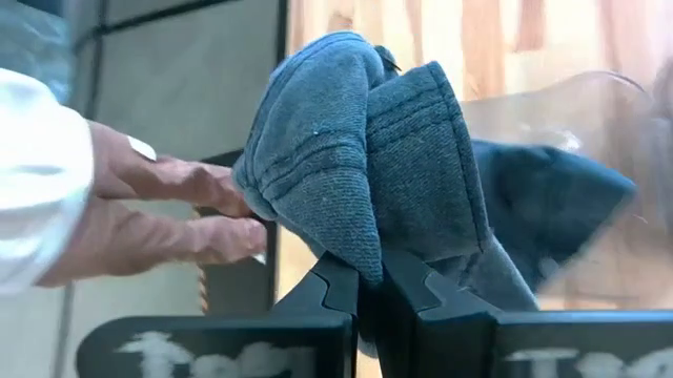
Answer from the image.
| point [116, 238] compared to point [548, 24], nearer | point [548, 24] |
| 3D dist point [216, 208] to point [632, 289] | 1091 mm |
| camera range to point [216, 208] | 1162 mm |
| point [548, 24]–point [570, 336] distance | 436 mm |
| range to point [602, 142] | 335 mm |
| true distance point [643, 103] to point [116, 238] | 862 mm |
